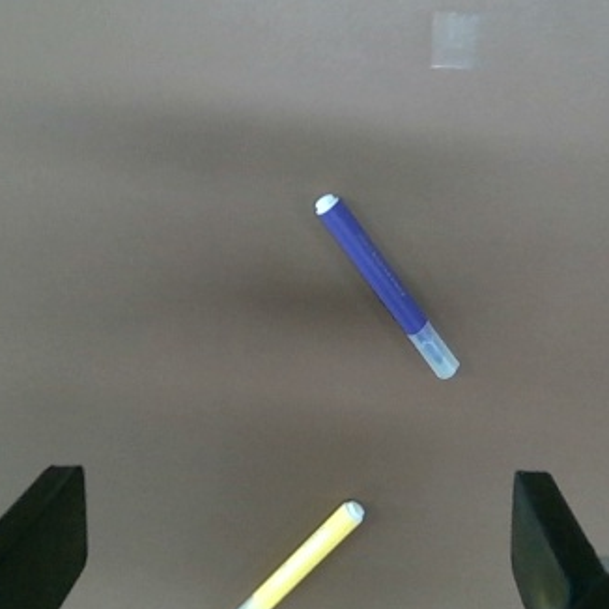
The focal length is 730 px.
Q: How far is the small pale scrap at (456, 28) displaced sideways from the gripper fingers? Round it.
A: 7 centimeters to the right, more or less.
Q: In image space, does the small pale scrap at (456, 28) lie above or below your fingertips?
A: In the image, the small pale scrap at (456, 28) is above the fingertips.
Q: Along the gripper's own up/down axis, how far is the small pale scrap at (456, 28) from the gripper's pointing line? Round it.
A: Approximately 14 centimeters up.
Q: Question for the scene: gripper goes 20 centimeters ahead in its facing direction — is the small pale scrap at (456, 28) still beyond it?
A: yes
